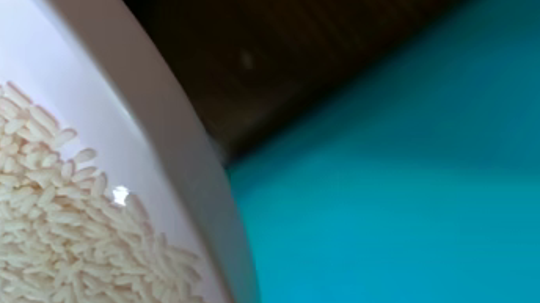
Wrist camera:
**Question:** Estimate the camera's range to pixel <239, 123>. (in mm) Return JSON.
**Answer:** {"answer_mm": 205}

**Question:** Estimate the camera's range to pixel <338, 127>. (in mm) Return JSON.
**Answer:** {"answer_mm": 188}

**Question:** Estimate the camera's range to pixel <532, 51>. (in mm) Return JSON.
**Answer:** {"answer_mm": 152}

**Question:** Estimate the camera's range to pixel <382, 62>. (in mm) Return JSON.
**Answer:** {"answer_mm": 171}

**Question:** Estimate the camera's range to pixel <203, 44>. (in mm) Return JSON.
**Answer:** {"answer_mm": 195}

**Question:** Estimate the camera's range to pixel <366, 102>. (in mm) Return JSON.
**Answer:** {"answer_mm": 180}

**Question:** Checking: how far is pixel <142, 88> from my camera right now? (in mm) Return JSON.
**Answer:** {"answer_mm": 67}

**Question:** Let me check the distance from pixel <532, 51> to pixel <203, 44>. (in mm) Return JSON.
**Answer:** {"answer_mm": 112}

